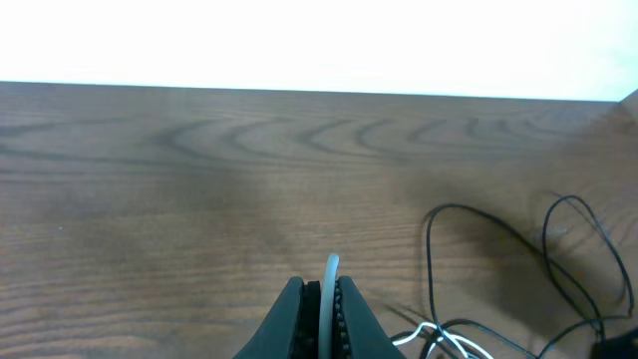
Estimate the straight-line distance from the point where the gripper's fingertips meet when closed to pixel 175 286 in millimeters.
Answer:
310

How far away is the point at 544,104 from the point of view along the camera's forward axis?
74.3 cm

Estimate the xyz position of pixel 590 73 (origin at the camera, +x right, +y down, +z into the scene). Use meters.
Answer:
(0.593, -0.234, 0.706)

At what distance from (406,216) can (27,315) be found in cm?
44.5

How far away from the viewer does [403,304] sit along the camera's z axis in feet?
1.336

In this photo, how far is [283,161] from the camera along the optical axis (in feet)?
1.547

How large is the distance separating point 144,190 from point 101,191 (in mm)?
46

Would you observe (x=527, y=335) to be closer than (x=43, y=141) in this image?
No

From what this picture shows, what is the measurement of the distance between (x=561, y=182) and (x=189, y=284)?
0.667 meters

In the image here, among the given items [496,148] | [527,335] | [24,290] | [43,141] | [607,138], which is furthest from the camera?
[607,138]

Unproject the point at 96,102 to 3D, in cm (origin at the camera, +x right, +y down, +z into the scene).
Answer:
(-30.8, -10.6, 43.9)

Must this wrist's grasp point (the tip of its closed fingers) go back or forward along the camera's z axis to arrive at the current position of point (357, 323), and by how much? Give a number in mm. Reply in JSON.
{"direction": "back", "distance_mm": 29}

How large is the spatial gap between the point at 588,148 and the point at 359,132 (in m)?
0.543

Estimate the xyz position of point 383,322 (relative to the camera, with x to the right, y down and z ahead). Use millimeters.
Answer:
(75, 172, 390)

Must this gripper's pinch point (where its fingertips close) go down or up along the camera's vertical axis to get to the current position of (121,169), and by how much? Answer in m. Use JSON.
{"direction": "up", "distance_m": 0.047}

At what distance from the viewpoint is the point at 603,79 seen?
29.18 inches

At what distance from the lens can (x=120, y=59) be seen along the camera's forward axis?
16.96 inches

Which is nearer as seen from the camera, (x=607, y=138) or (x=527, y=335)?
(x=527, y=335)

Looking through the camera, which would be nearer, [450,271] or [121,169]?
[121,169]

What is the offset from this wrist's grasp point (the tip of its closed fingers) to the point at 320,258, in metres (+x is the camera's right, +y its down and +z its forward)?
(0.000, 0.066, 0.315)

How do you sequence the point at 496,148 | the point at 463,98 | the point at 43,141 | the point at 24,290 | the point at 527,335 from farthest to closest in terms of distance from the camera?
the point at 463,98 → the point at 496,148 → the point at 527,335 → the point at 43,141 → the point at 24,290

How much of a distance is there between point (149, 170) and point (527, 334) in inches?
21.44

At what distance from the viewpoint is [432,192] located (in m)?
0.515

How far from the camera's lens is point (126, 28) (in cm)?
39.8

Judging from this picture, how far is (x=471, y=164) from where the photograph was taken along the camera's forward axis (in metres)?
0.573

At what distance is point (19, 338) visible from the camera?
29.4cm

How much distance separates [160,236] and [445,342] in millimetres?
364
